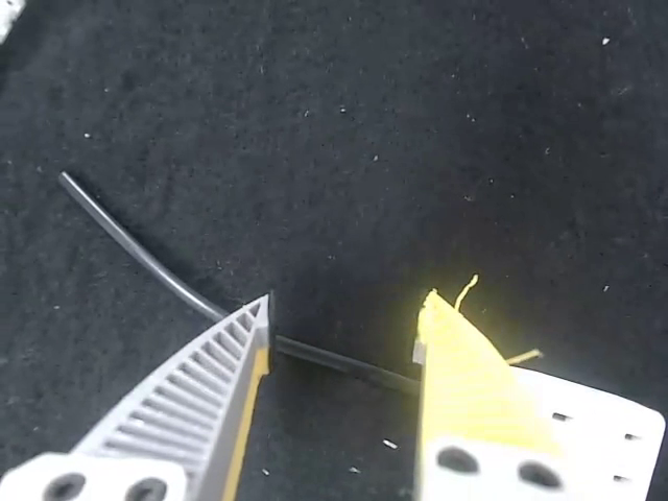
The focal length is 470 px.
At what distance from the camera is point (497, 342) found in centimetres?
14.9

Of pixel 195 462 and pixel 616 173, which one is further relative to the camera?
pixel 616 173

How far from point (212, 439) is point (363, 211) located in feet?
0.278

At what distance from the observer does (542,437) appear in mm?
81

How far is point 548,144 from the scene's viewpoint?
0.154 meters

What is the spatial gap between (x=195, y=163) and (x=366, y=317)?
0.069m

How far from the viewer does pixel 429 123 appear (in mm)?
150

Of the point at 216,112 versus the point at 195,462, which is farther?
the point at 216,112

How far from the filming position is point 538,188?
15.3 cm

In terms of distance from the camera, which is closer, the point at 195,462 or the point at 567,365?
the point at 195,462

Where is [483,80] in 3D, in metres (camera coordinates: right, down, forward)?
(0.052, -0.052, 0.152)

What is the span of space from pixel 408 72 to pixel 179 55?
0.070 m

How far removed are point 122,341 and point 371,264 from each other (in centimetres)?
7.6

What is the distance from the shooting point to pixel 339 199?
14.5 cm

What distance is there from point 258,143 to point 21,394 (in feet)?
0.320

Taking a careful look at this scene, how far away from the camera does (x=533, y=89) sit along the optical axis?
0.154 meters

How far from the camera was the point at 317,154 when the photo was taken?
0.145m

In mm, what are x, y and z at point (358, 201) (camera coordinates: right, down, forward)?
(11, -13, 146)

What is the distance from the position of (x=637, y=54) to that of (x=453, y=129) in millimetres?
70

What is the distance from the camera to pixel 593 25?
6.21 inches

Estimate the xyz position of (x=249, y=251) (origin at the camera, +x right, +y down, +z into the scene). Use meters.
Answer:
(-0.021, 0.002, 0.141)
